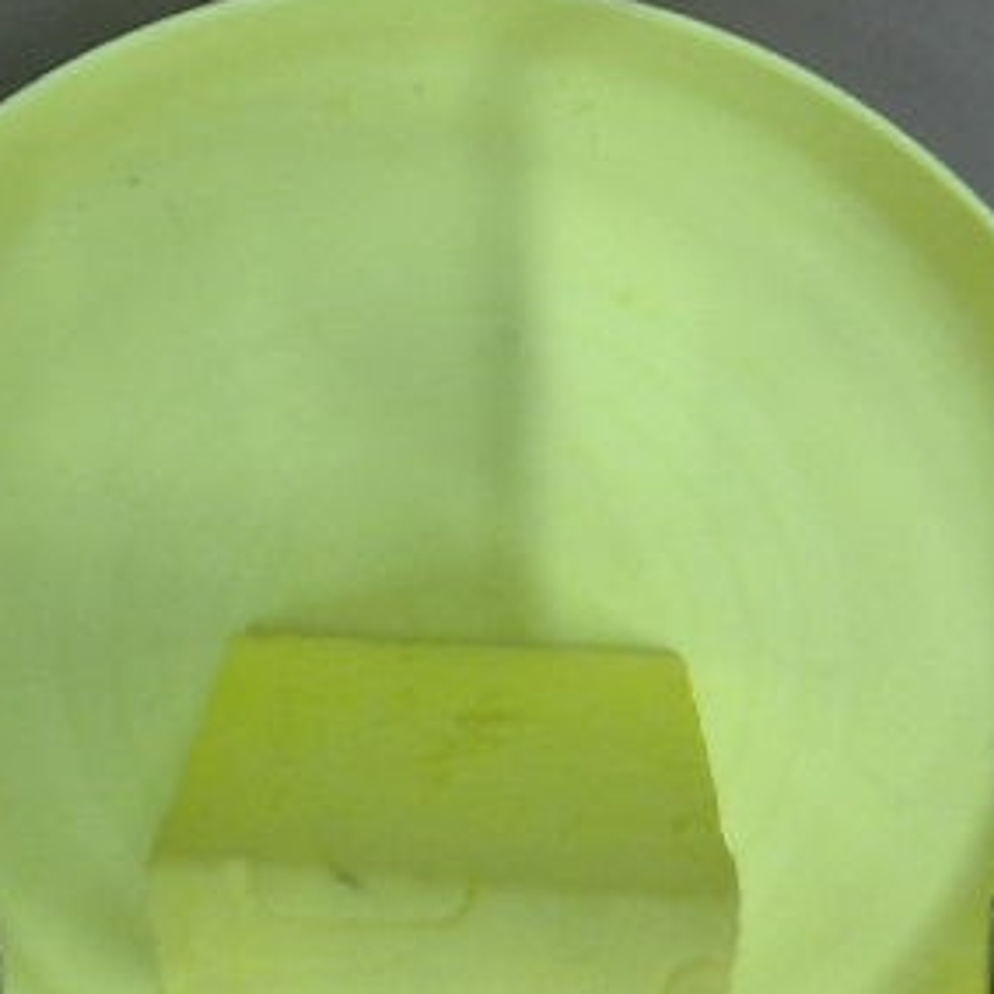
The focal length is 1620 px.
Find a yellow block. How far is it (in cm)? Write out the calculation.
Location: (446, 890)
Edge pixels: (155, 917), (733, 917)
Span in pixels = 733 - 155 = 578 px
True span ≈ 6.2 cm
Depth = focal length * true span / span in pixels = 1620 * 6.2 / 578 = 17.4 cm
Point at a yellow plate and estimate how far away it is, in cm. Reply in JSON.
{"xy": [400, 306], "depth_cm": 22.2}
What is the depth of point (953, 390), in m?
0.22
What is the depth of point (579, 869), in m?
0.18
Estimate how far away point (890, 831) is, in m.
0.23
